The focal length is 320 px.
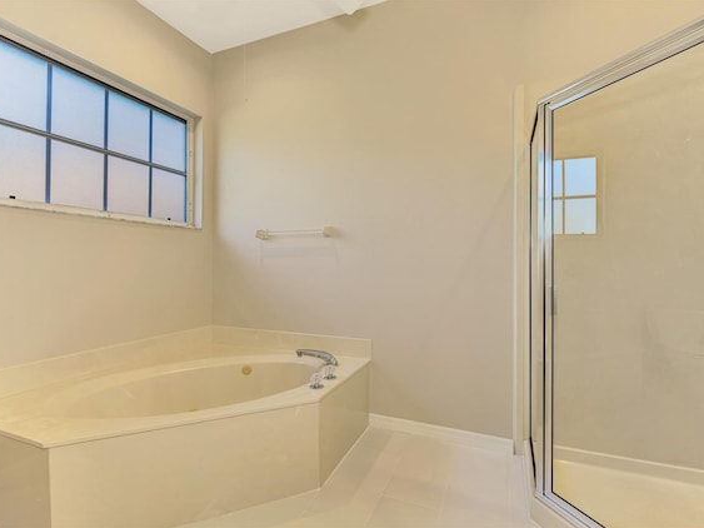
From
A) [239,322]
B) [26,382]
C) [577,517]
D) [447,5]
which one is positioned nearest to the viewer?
[577,517]

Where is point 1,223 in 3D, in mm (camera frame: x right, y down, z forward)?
(-1555, -181, 1472)

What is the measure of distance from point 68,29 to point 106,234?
1.06 metres

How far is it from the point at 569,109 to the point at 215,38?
7.75 feet

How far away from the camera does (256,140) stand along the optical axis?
2.38 meters

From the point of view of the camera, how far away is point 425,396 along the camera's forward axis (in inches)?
76.2

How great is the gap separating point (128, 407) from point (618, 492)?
2.39 metres

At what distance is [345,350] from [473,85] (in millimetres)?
1802

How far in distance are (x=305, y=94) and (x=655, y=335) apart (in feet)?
8.11

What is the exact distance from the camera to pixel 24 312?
155cm

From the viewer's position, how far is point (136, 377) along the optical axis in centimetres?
176

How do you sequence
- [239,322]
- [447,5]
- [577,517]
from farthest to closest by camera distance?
[239,322] > [447,5] > [577,517]

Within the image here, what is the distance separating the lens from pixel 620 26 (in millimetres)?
1541

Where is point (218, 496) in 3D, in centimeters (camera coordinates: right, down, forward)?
(-54, 94, 131)

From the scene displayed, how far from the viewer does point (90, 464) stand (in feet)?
3.78

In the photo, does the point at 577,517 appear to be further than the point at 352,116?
No

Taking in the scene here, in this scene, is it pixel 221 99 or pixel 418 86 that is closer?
pixel 418 86

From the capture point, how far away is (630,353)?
153 cm

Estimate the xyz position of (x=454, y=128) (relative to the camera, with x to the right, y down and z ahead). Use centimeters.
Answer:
(61, -80, 185)

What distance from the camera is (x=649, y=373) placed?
149 centimetres

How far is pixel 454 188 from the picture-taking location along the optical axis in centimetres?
186

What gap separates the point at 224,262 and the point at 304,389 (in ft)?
4.49

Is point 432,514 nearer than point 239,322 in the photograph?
Yes
